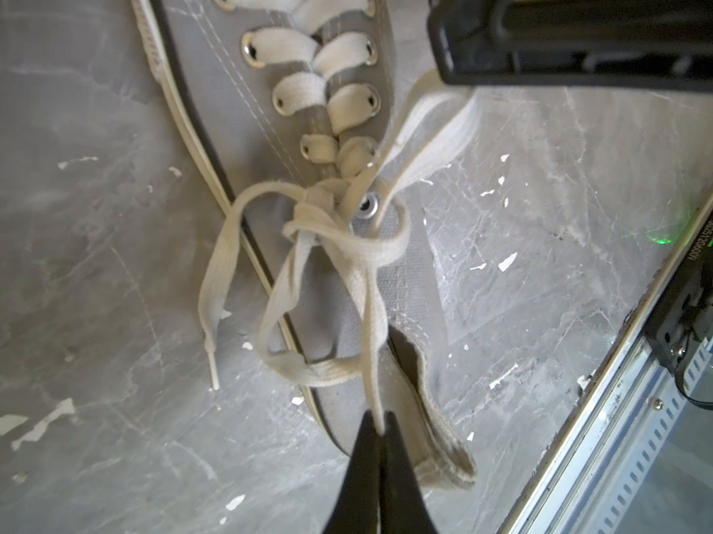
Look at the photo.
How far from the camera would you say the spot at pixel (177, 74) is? 10.1 cm.
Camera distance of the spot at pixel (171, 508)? 14.6 cm.
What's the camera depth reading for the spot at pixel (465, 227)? 17.5 cm.
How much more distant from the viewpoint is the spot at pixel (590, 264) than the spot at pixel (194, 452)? 7.1 cm.
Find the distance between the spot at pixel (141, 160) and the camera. 12.2 cm.
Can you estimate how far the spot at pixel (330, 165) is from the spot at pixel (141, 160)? 7.9 cm.
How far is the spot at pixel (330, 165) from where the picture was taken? 10.0 cm.
